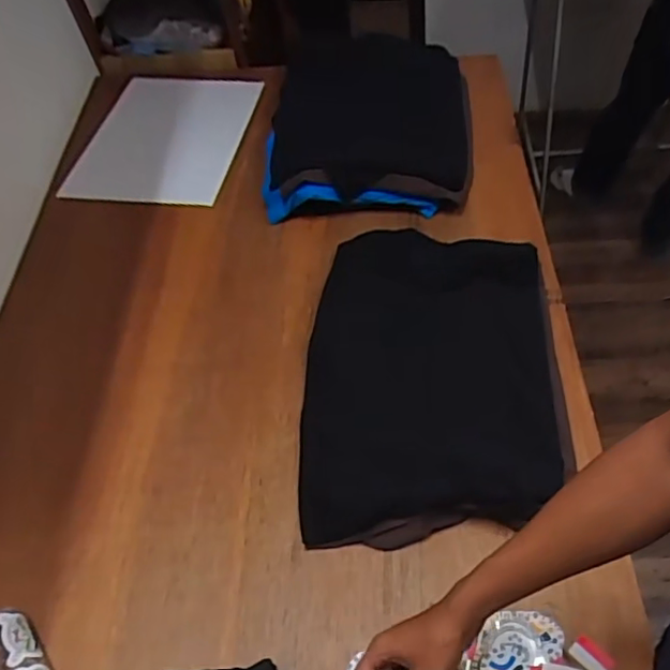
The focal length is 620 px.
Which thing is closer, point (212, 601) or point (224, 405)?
point (212, 601)

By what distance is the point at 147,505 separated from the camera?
0.833m

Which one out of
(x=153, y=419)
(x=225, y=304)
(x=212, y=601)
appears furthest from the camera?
(x=225, y=304)

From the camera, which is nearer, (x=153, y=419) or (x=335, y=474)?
(x=335, y=474)

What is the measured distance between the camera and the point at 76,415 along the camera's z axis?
0.936m

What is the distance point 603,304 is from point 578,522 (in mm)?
1725

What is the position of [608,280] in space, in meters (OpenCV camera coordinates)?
(0.953, -0.177, 2.115)

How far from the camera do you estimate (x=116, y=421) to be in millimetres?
923

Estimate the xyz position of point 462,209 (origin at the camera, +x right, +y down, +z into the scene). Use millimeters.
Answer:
(238, -215, 1168)

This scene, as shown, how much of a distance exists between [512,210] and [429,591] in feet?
2.584

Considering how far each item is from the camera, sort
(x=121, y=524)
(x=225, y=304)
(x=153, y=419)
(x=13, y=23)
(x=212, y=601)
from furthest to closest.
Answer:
1. (x=13, y=23)
2. (x=225, y=304)
3. (x=153, y=419)
4. (x=121, y=524)
5. (x=212, y=601)

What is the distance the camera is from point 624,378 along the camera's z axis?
6.028 ft

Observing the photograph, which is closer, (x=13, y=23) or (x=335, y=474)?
(x=335, y=474)

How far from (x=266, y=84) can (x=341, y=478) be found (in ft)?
3.421

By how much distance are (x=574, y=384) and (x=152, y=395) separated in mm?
626

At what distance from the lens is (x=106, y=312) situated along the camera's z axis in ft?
3.541

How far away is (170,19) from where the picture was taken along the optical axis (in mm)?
1565

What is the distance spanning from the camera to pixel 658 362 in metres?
1.880

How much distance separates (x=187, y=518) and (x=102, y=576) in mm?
117

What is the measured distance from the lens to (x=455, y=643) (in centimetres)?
50.8

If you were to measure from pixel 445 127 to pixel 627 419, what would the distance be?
0.972m

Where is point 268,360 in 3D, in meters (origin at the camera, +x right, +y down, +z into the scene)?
(-0.093, 0.048, 0.960)

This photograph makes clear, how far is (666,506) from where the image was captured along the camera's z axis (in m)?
0.420
